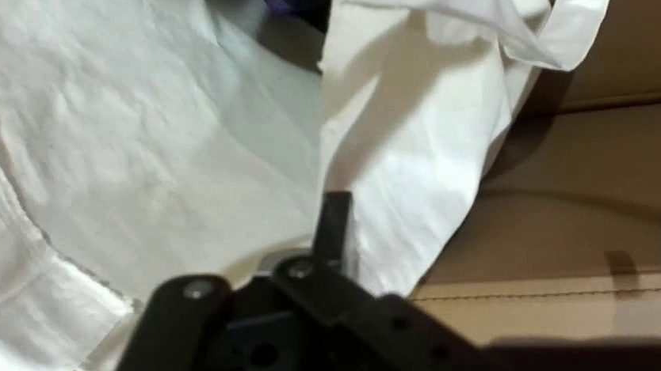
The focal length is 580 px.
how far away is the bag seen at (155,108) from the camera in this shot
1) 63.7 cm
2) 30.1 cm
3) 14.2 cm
2
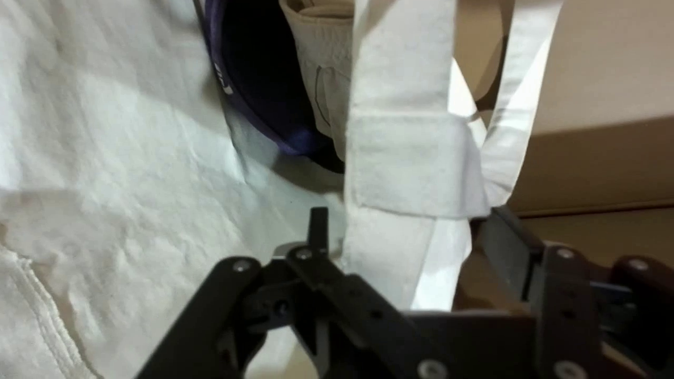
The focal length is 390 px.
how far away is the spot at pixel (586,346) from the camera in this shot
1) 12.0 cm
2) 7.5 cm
2
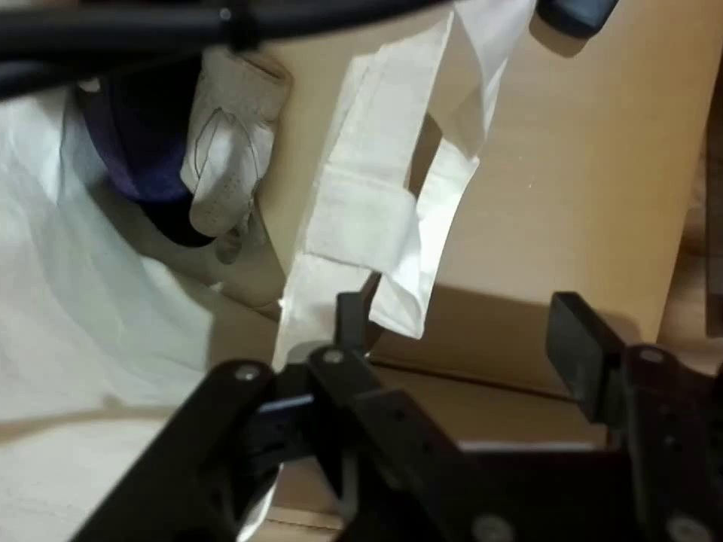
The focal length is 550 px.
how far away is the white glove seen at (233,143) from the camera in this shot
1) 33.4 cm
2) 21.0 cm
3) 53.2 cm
1
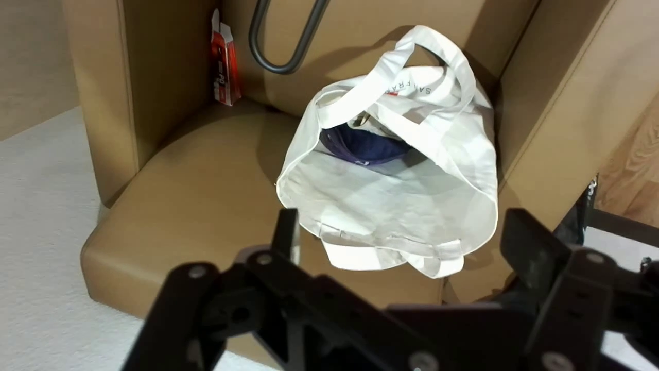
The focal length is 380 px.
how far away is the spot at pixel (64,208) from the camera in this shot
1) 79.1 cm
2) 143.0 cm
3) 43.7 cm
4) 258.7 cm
1
